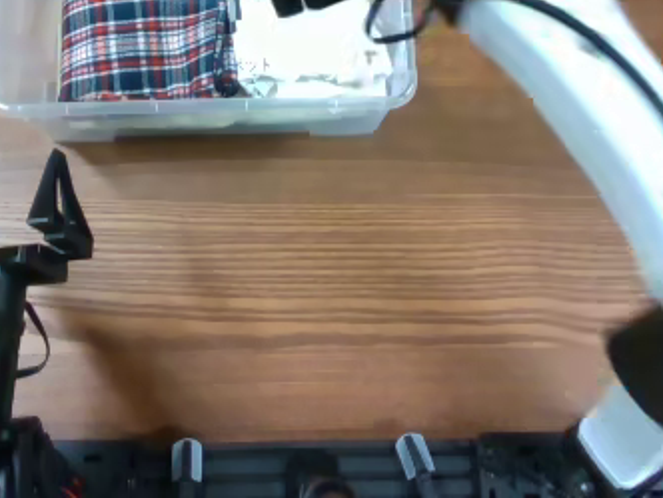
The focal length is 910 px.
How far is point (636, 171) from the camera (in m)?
0.436
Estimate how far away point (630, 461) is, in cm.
62.5
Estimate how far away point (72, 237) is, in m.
0.701
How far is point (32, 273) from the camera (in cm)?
70.1
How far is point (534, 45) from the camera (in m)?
0.458
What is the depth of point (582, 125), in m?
0.456
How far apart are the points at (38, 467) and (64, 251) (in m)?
0.164
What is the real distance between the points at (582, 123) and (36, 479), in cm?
49.6
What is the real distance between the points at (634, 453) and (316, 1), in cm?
37.3
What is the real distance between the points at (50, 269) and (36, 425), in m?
0.126
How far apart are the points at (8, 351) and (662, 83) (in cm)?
48.7
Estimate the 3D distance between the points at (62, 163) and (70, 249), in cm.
7.2
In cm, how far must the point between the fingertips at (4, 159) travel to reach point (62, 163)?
5.3
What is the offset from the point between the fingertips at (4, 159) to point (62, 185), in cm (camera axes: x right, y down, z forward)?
5.2, 2.0, -1.8
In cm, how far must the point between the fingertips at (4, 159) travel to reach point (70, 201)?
7.0
